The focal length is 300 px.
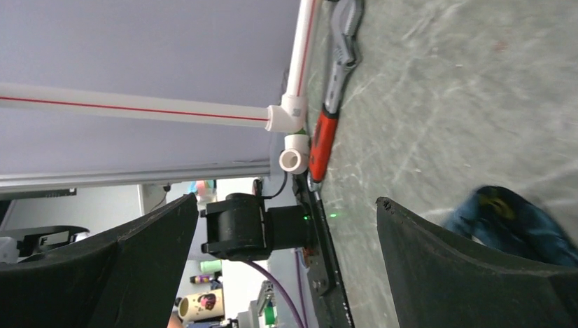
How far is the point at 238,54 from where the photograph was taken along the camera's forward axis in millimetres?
532

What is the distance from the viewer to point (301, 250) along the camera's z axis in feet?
1.695

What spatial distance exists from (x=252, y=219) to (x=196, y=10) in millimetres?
321

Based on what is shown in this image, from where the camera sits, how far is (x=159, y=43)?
1.598 ft

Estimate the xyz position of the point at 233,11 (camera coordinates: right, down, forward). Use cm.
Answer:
(-8.6, -23.5, 46.8)

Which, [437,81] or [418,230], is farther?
[437,81]

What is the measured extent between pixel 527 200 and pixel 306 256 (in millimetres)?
365

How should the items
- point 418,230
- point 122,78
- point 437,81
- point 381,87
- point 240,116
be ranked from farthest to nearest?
point 122,78 → point 240,116 → point 381,87 → point 437,81 → point 418,230

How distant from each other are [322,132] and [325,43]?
11.7cm

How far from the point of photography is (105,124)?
2.017ft

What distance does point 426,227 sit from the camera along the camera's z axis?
0.317 ft

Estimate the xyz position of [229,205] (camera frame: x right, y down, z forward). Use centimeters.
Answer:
(-7.9, 5.5, 40.6)

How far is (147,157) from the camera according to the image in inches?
28.19

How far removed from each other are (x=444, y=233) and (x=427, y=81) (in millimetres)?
146

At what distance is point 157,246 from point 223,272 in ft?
8.377

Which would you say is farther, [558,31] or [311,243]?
[311,243]

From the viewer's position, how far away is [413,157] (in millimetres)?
224

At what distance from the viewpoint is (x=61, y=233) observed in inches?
16.93

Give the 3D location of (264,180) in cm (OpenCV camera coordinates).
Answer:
(-7.3, 4.9, 90.8)

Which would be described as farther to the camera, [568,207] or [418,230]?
[568,207]

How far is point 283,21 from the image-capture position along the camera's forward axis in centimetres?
49.8

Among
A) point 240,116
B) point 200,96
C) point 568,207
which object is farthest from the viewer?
point 200,96

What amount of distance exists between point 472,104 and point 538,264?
130mm
